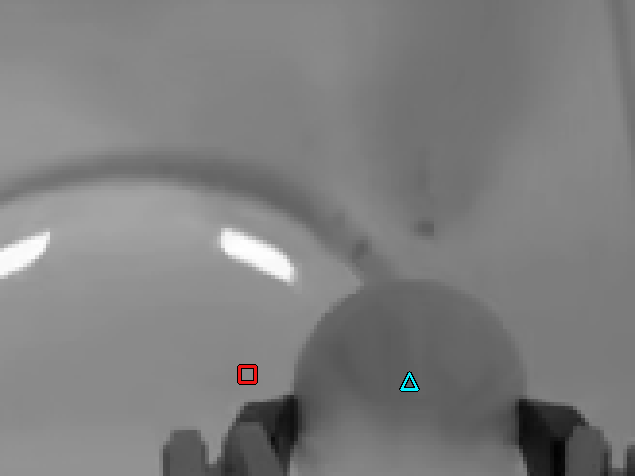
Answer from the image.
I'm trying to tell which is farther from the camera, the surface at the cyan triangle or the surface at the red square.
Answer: The surface at the red square.
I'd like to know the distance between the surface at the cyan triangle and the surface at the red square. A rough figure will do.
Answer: 16 cm.
